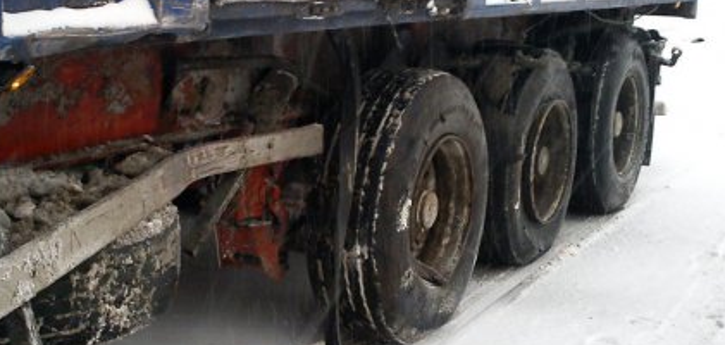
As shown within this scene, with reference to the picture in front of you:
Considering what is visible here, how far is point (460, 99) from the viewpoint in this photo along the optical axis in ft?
12.8

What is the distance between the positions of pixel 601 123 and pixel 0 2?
5007 millimetres

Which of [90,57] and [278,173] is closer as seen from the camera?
[90,57]

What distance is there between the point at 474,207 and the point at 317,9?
5.60 feet

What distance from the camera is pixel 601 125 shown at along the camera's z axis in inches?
244

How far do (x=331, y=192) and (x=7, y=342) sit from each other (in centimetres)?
145

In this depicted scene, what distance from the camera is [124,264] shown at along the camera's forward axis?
7.53 feet

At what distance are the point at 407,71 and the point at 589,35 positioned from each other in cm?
279

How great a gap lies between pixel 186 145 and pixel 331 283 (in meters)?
0.89

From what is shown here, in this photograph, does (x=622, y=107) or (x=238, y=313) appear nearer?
(x=238, y=313)

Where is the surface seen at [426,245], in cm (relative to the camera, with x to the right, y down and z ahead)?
(27, 32, 414)

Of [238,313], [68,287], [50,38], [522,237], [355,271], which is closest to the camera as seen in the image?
[50,38]

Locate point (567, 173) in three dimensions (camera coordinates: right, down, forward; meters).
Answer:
(1.17, 0.00, 5.54)

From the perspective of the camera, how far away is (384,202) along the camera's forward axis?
11.2 ft

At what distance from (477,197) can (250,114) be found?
4.67 feet

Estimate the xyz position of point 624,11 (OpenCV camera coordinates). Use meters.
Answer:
(1.73, -1.07, 6.39)

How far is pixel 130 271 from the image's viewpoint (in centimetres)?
231

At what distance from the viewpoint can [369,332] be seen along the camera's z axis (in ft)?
11.8

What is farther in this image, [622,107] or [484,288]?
[622,107]

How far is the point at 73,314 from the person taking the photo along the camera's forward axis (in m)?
2.20

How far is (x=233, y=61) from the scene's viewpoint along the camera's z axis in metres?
2.81

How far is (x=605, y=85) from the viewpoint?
612cm

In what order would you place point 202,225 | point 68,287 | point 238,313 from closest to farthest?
point 68,287
point 202,225
point 238,313
